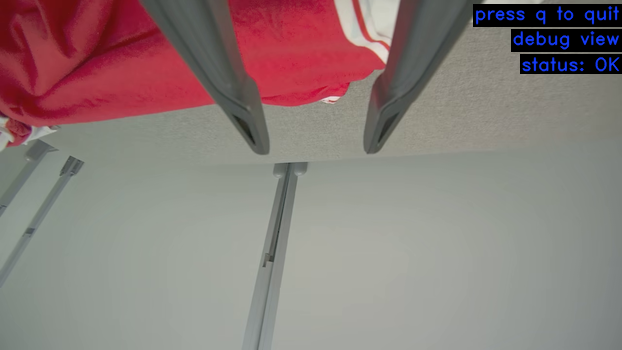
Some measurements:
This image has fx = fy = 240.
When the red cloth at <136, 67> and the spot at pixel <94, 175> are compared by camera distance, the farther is the spot at pixel <94, 175>.
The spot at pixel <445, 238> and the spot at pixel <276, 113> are 19.0 inches apart.
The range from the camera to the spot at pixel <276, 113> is 11.7 inches.
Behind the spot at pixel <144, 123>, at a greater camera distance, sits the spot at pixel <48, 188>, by 23.4 inches.
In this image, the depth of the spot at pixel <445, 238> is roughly 21.0 inches.
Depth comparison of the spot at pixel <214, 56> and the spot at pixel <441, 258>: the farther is the spot at pixel <441, 258>.
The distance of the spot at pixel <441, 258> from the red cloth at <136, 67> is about 24.0 inches.
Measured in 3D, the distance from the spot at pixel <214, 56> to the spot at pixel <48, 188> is 55.6 inches.
